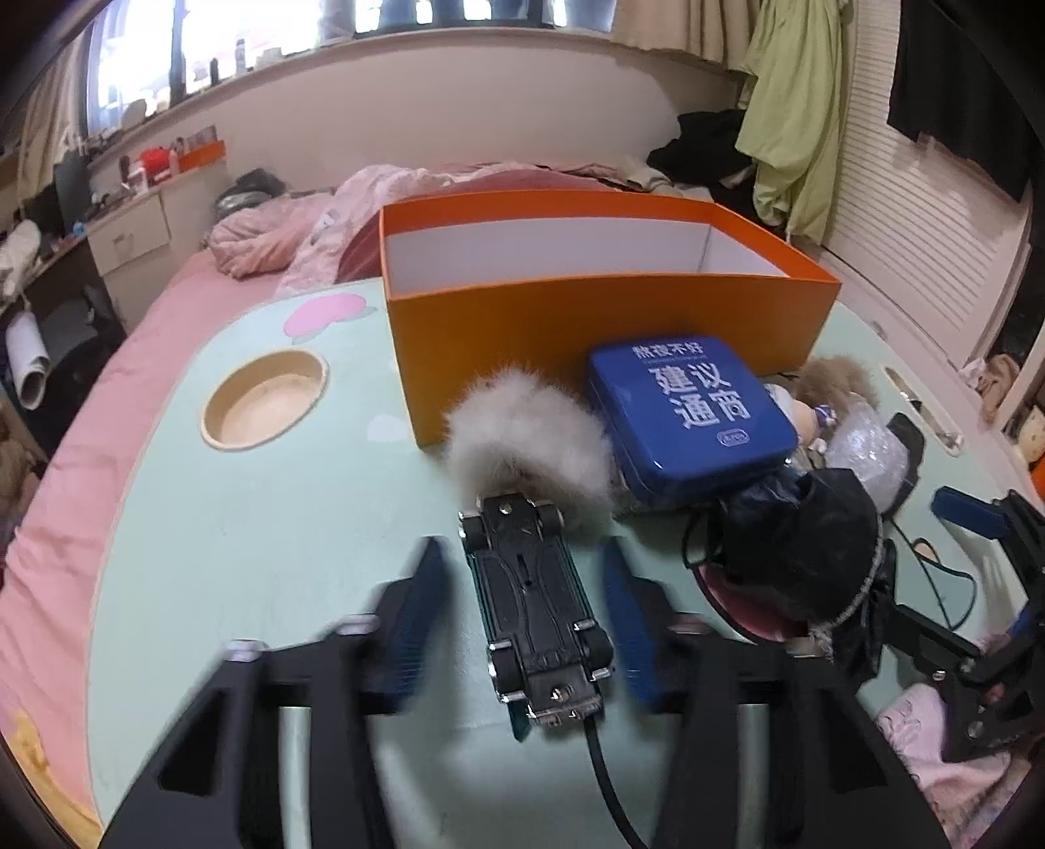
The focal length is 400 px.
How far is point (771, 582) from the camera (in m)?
0.098
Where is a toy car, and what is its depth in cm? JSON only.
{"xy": [549, 650], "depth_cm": 8.9}
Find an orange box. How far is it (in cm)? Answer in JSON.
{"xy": [488, 302], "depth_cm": 12.1}
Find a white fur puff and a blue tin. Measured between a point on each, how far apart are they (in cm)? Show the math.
White fur puff: pixel (520, 434), depth ≈ 11.1 cm
Blue tin: pixel (694, 426), depth ≈ 11.7 cm
Offset in the image plane ≈ 5.4 cm
Depth offset = 11.7 − 11.1 = 0.6 cm
Straight-line distance = √(offset in the image plane² + depth offset²) = √(5.4² + 0.6²) = 5.4 cm
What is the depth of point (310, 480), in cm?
14.7
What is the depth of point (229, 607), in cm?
10.7
